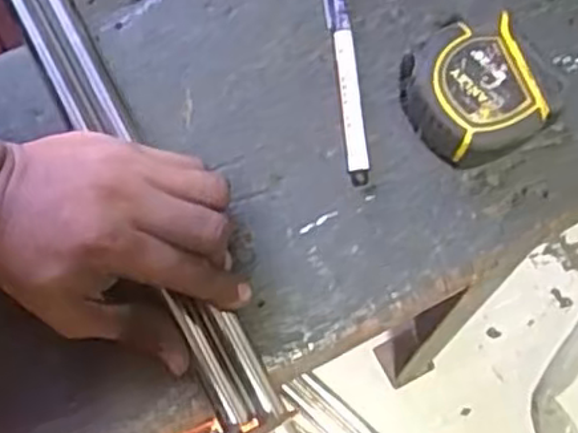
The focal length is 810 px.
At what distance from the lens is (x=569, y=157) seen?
1.591ft

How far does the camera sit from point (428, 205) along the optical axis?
47.8cm

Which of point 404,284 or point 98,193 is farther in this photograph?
point 404,284

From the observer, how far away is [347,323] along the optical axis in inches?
18.20

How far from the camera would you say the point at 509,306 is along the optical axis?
2.836 ft

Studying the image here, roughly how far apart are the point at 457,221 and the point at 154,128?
0.186 m

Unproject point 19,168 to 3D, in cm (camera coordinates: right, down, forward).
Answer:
(-14.1, -2.5, 42.2)

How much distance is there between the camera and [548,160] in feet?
1.590

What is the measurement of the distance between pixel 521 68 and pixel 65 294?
0.272 meters

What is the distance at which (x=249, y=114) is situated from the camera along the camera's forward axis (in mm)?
484

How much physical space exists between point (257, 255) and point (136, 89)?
4.84 inches

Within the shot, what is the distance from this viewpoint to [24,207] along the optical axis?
1.325 feet

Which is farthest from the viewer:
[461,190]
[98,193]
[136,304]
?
[461,190]

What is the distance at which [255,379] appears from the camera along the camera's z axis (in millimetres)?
434

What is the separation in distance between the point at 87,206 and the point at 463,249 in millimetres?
215

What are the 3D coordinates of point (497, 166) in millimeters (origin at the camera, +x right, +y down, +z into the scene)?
(124, -29, 485)

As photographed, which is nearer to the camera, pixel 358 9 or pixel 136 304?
pixel 136 304

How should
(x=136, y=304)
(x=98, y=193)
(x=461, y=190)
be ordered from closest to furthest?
1. (x=98, y=193)
2. (x=136, y=304)
3. (x=461, y=190)

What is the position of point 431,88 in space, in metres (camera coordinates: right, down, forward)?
(0.078, -0.070, 0.451)

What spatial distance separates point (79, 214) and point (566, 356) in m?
0.615

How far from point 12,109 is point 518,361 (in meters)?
0.589

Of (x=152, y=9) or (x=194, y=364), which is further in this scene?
(x=152, y=9)

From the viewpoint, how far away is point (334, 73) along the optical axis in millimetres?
490
